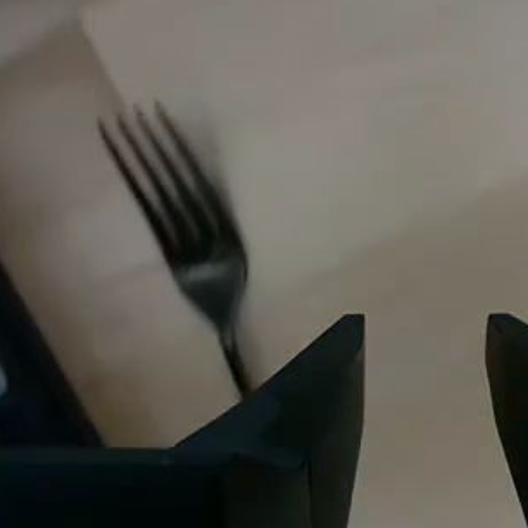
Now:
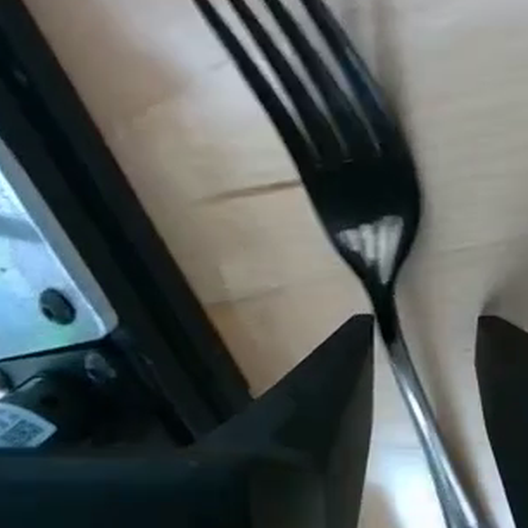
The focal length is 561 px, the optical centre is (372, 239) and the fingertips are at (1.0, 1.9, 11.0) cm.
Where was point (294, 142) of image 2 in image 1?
[162, 230]
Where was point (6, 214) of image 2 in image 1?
out of view
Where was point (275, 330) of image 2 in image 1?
[132, 392]
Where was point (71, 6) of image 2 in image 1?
out of view
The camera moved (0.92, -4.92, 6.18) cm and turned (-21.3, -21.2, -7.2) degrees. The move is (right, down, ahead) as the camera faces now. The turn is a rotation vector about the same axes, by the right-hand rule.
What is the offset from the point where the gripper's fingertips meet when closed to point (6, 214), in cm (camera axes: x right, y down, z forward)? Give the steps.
Match in image 1: out of view, so can't triangulate
Depth by eye ≈ 11.3 cm
Right of the camera = (x − centre x) × depth / focal length = (6 − 372) × 11.3 / 561 = -7.4 cm
Down from the camera = (y − centre y) × depth / focal length = (214 − 239) × 11.3 / 561 = -0.5 cm
Offset = (right, down, depth) − fingertips = (-7.4, -0.5, 11.3) − (1.0, 1.9, 11.0) = (-8.4, -2.4, 0.3) cm
Would the fingertips close on that exact spot? no
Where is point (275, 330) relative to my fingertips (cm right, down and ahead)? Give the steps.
Match in image 1: (132, 392)
Lens distortion: small
With the camera's turn undone = (132, 392) rotated by (21.3, 21.2, 7.2) degrees = (354, 159)
Parallax in y = 159 − 330 = -171 px
Pixels from centre = 159 − 239 = -80 px
Depth = (focal length × move down − pixels from centre × move ahead) / parallax = (561 × (-4.92) − (-80) × 6.18) / (-171) = (-2760.12 − (-494.4)) / (-171) = -2265.72 / (-171) = 13.2 cm
Right of the camera = (x − centre x) × depth / focal length = (275 − 372) × 13.2 / 561 = -2.3 cm
Down from the camera = (y − centre y) × depth / focal length = (330 − 239) × 13.2 / 561 = 2.1 cm
Offset = (right, down, depth) − fingertips = (-2.3, 2.1, 13.2) − (1.0, 1.9, 11.0) = (-3.3, 0.2, 2.2) cm
Would the fingertips close on that exact spot? no
